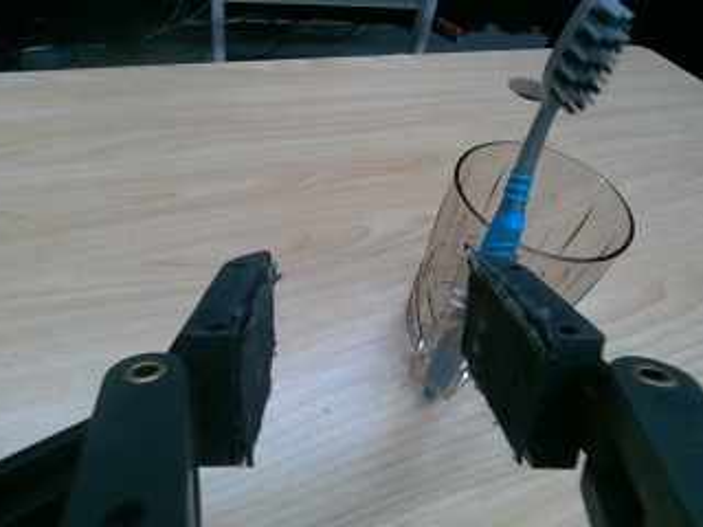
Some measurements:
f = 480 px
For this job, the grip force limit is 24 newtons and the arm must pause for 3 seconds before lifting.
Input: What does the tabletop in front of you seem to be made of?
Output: Light wood or wood-look laminate
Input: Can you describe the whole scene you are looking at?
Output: My two dark gripper jaws are open over a pale wood-grain table. On the right, a clear, brownish cup holds a grey toothbrush with a blue section on its handle. Beyond the table, the background is dark, with a pale frame and some cables.
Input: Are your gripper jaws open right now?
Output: Yes, there is a clear gap between my two jaws.
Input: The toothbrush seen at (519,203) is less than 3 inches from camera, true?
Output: no
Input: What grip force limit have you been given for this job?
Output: My grip force limit for this job is 24 newtons.
